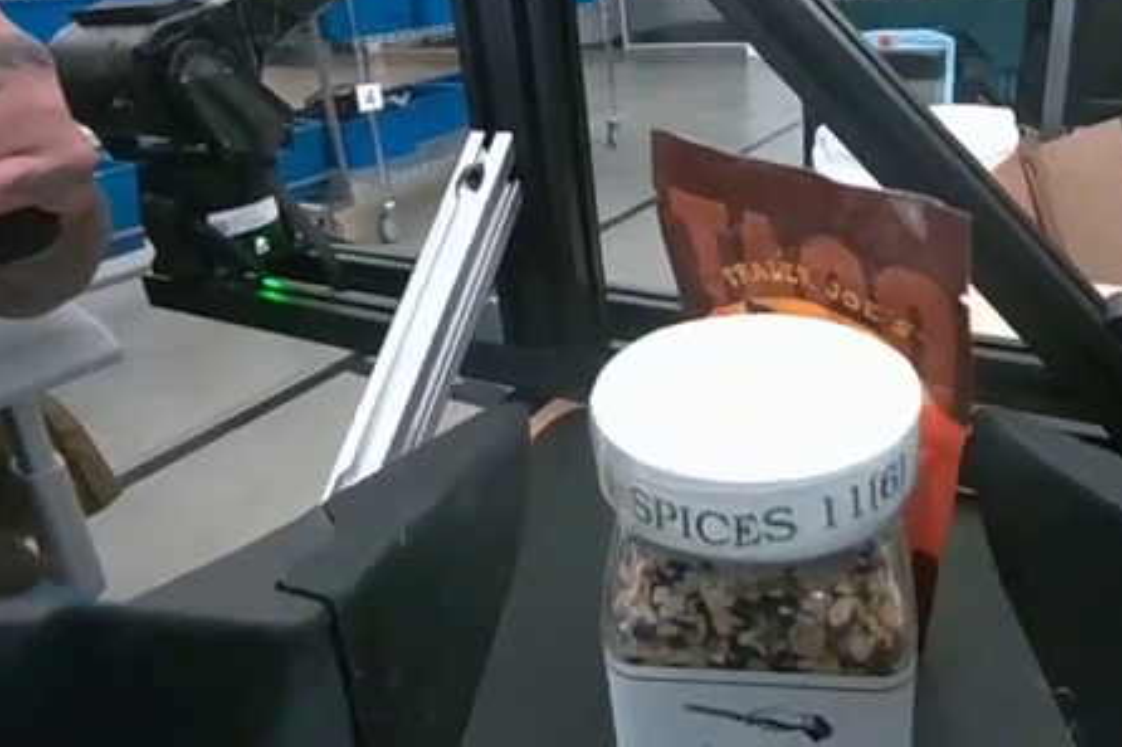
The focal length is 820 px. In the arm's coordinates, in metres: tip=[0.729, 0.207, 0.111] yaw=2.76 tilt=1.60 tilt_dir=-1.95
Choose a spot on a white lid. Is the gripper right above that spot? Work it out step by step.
White lid: pixel (758, 521)
Spot straight below the gripper: (758, 438)
Gap right in the picture ≈ -0.001 m
Gap up in the picture ≈ -0.016 m
Picture right, in the arm's axes = (cos(yaw), sin(yaw)) = (cos(2.76), sin(2.76)) = (-0.928, 0.372)
Picture up, in the arm's axes = (-sin(yaw), cos(yaw)) = (-0.372, -0.928)
Move = gap right * picture right + gap up * picture up = -0.001 * (-0.928, 0.372) + (-0.016) * (-0.372, -0.928) = (0.007, 0.014) m
New position = tip + move = (0.729, 0.207) + (0.007, 0.014) = (0.736, 0.221) m
Length of the move = sqrt(0.007^2 + 0.014^2) = 0.016 m
Lined up (within 0.02 m)? 0.016 < 0.02, so yes
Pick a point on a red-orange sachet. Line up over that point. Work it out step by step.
Red-orange sachet: pixel (823, 262)
Spot straight below the gripper: (758, 438)
Gap right in the picture ≈ 0.017 m
Gap up in the picture ≈ 0.053 m
Picture right, in the arm's axes = (cos(yaw), sin(yaw)) = (cos(2.76), sin(2.76)) = (-0.928, 0.372)
Picture up, in the arm's axes = (-sin(yaw), cos(yaw)) = (-0.372, -0.928)
Move = gap right * picture right + gap up * picture up = 0.017 * (-0.928, 0.372) + 0.053 * (-0.372, -0.928) = (-0.035, -0.043) m
New position = tip + move = (0.729, 0.207) + (-0.035, -0.043) = (0.694, 0.164) m
Length of the move = sqrt((-0.035)^2 + (-0.043)^2) = 0.055 m
Lined up already (within 0.02 m)? 0.055 >= 0.02, so no
